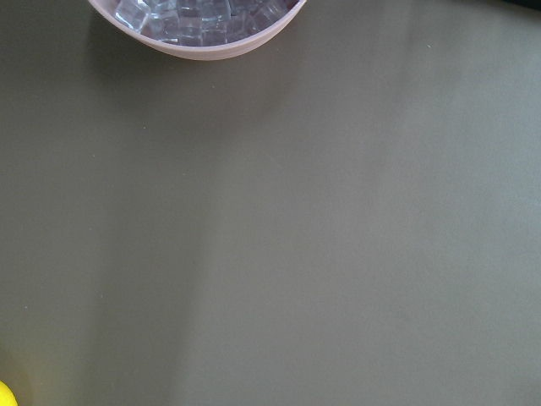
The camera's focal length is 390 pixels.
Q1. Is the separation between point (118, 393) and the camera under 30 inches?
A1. Yes.

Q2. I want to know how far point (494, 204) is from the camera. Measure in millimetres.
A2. Point (494, 204) sits about 388 millimetres away.

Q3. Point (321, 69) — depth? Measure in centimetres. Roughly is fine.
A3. Around 38 centimetres.

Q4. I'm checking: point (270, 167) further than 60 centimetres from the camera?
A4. No.

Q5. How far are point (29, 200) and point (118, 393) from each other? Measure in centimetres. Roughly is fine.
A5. It's about 20 centimetres.

